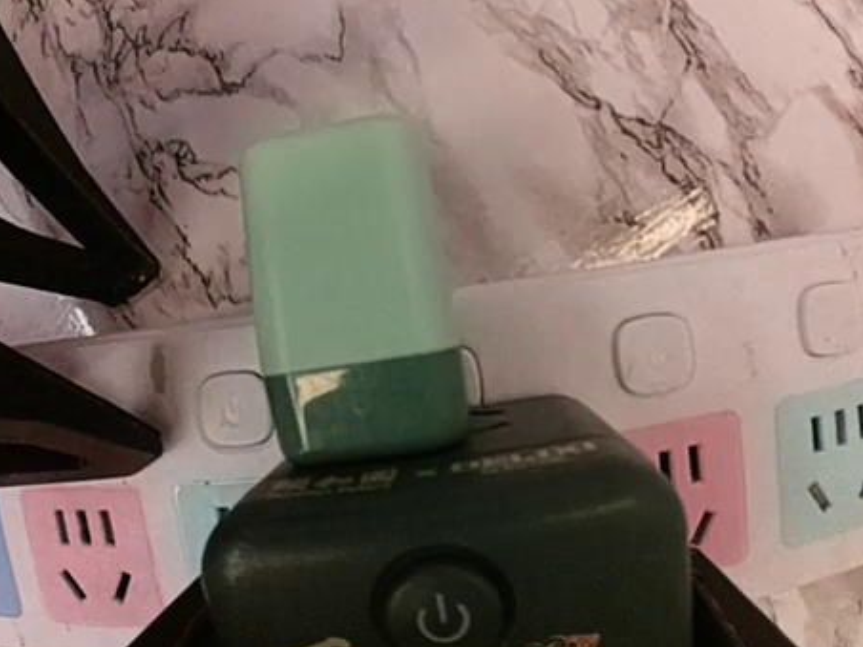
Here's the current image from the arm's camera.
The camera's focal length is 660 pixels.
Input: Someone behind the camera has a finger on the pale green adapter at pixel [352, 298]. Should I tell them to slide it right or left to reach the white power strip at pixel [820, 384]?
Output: right
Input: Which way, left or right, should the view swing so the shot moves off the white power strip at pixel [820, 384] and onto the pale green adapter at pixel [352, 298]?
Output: left
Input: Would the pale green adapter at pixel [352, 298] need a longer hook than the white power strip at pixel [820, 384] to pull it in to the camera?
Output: no
